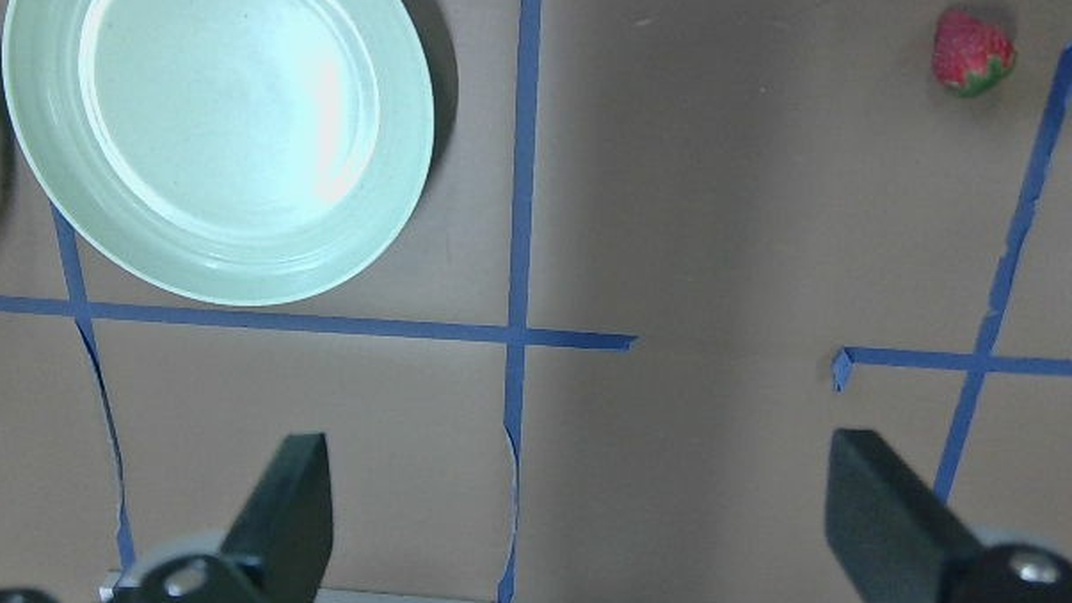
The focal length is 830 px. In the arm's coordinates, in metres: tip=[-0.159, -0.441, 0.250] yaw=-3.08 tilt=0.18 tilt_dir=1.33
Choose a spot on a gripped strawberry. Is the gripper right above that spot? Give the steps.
Gripped strawberry: pixel (975, 56)
Going straight down, the gripper lands at: (581, 134)
Gap right in the image ≈ 0.160 m
Gap up in the image ≈ 0.040 m
Image right, in the arm's axes = (cos(yaw), sin(yaw)) = (cos(-3.08), sin(-3.08)) = (-0.998, -0.062)
Image up, in the arm's axes = (-sin(yaw), cos(yaw)) = (0.062, -0.998)
Move = gap right × image right + gap up × image up = 0.160 × (-0.998, -0.062) + 0.040 × (0.062, -0.998) = (-0.157, -0.050) m
New position = tip + move = (-0.159, -0.441) + (-0.157, -0.050) = (-0.316, -0.491) m
Distance to move = √((-0.157)² + (-0.050)²) = 0.165 m
Lined up (within 0.02 m)? 0.165 ≥ 0.02, so no
